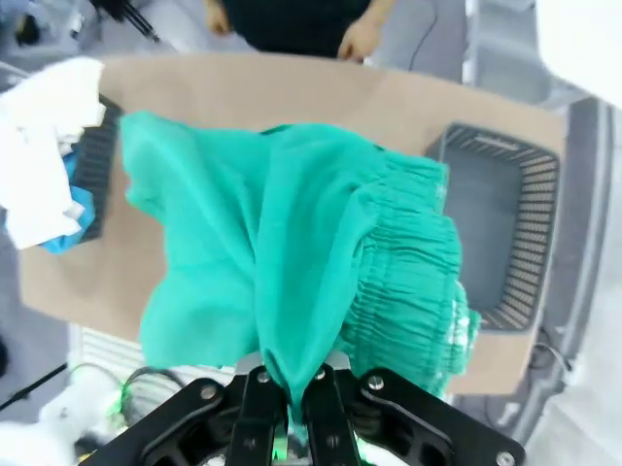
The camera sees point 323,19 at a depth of 24 in.
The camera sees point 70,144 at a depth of 19 in.
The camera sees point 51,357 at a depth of 65 in.
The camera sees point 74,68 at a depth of 19 in.
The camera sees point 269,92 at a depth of 24 in.
